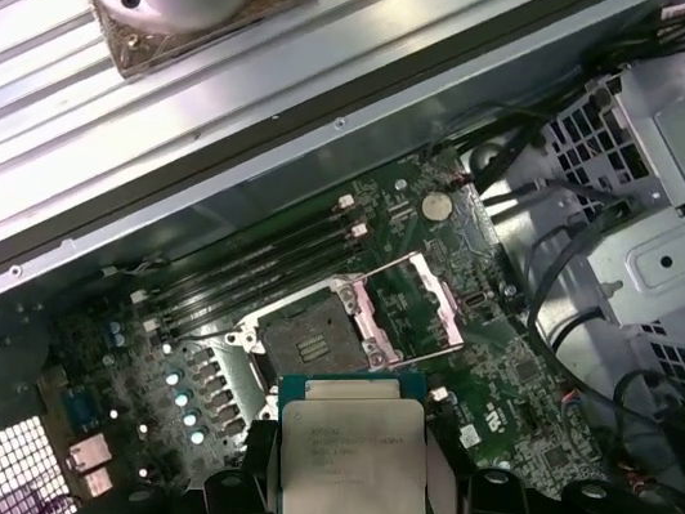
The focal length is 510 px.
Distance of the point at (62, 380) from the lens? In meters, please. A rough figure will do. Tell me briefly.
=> The camera sees the point at (62, 380) at a depth of 0.31 m.
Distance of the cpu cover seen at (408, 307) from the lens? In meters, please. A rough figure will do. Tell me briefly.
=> The camera sees the cpu cover seen at (408, 307) at a depth of 0.34 m.
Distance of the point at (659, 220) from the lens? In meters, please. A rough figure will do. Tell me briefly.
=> The camera sees the point at (659, 220) at a depth of 0.27 m.
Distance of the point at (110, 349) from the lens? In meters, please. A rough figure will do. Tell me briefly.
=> The camera sees the point at (110, 349) at a depth of 0.34 m.
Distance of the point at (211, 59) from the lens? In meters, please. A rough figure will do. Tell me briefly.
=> The camera sees the point at (211, 59) at a depth of 0.37 m.
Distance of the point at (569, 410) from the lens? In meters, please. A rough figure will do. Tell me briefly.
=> The camera sees the point at (569, 410) at a depth of 0.34 m.
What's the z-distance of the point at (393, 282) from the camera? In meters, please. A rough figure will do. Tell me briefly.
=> In camera coordinates, the point at (393, 282) has a depth of 0.34 m.
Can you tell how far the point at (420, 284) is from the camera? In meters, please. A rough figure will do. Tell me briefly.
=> The point at (420, 284) is at a depth of 0.34 m.
